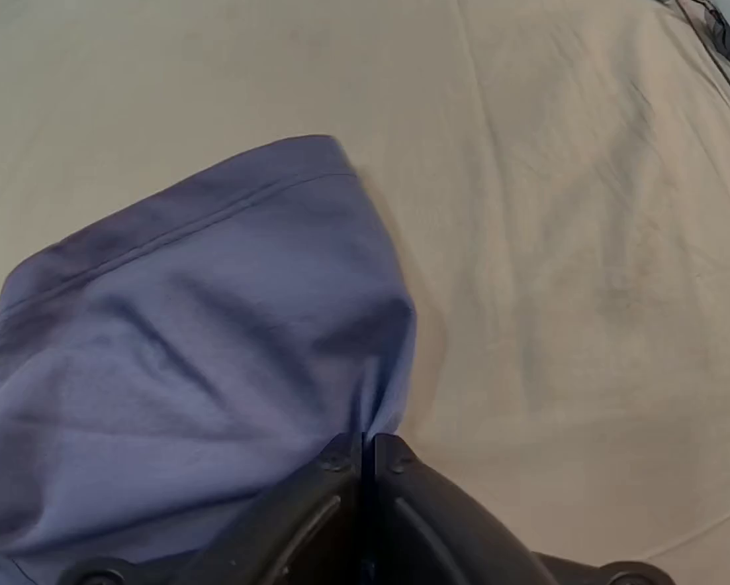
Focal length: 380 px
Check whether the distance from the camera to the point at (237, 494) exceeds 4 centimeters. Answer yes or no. yes
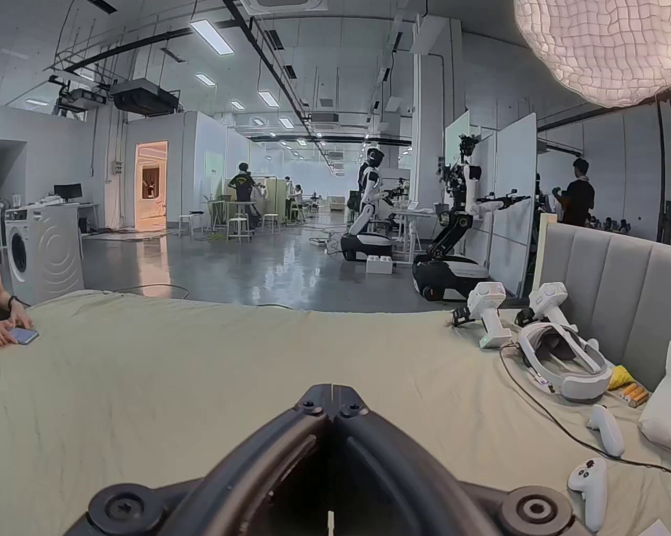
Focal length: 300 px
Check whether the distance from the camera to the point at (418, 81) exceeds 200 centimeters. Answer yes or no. yes
